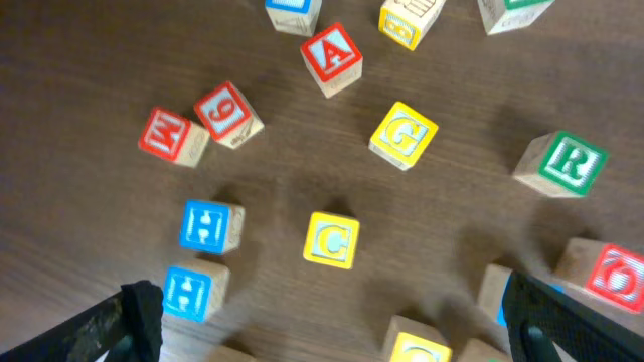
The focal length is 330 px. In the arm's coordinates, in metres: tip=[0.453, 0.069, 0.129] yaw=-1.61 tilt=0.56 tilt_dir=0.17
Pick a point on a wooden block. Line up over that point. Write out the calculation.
Wooden block: pixel (224, 111)
Where the gripper would land: (342, 252)
Gap right in the picture ~ -0.078 m
Gap up in the picture ~ 0.090 m
Picture right, in the arm's axes = (cos(yaw), sin(yaw)) = (cos(-1.61), sin(-1.61)) = (-0.039, -0.999)
Picture up, in the arm's axes = (-sin(yaw), cos(yaw)) = (0.999, -0.039)
Move = gap right * picture right + gap up * picture up = -0.078 * (-0.039, -0.999) + 0.090 * (0.999, -0.039) = (0.093, 0.074) m
New position = tip + move = (0.453, 0.069) + (0.093, 0.074) = (0.546, 0.143) m
Length of the move = sqrt(0.093**2 + 0.074**2) = 0.119 m
Lined up already (within 0.02 m)? 0.119 >= 0.02, so no
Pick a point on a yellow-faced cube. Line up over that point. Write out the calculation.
Yellow-faced cube: pixel (334, 229)
Where the gripper would land: (342, 252)
Gap right in the picture ~ -0.005 m
Gap up in the picture ~ 0.014 m
Picture right, in the arm's axes = (cos(yaw), sin(yaw)) = (cos(-1.61), sin(-1.61)) = (-0.039, -0.999)
Picture up, in the arm's axes = (-sin(yaw), cos(yaw)) = (0.999, -0.039)
Move = gap right * picture right + gap up * picture up = -0.005 * (-0.039, -0.999) + 0.014 * (0.999, -0.039) = (0.014, 0.004) m
New position = tip + move = (0.453, 0.069) + (0.014, 0.004) = (0.467, 0.073) m
Length of the move = sqrt(0.014**2 + 0.004**2) = 0.015 m
Lined up already (within 0.02 m)? 0.015 < 0.02, so yes
